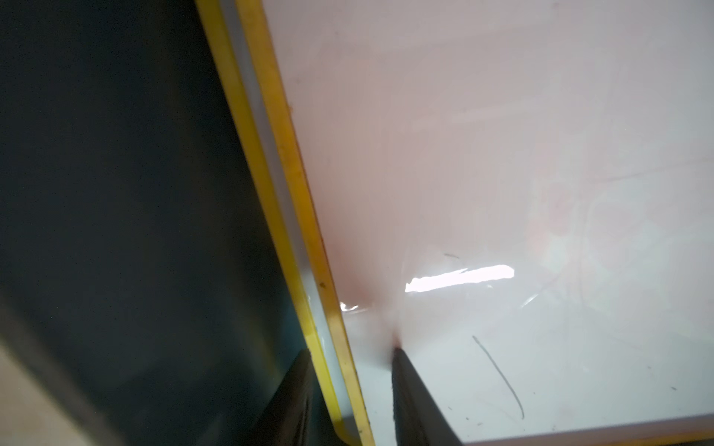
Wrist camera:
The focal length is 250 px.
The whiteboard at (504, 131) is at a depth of 6.4 centimeters.
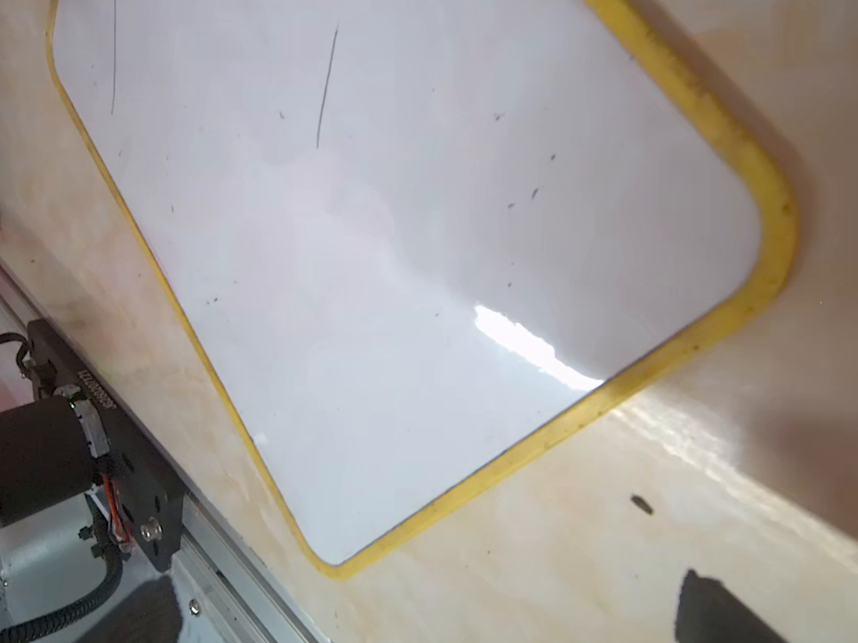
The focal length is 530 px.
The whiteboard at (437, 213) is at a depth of 15.3 centimeters.
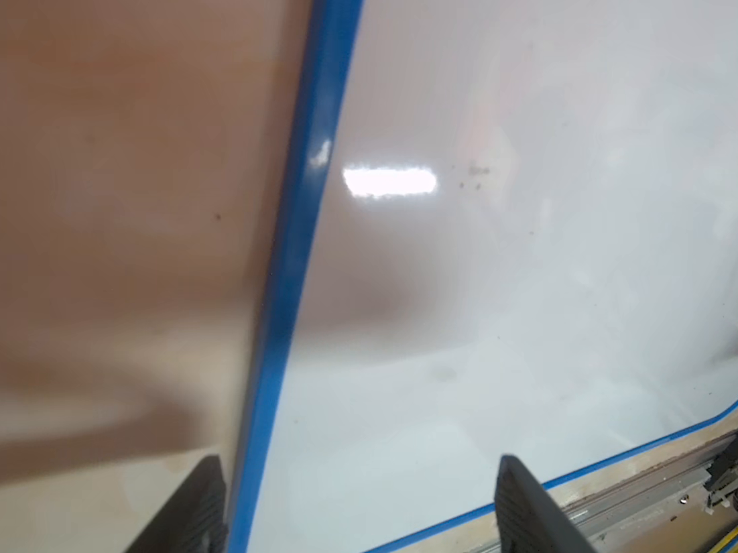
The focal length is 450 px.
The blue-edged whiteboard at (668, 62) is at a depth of 9.0 centimeters.
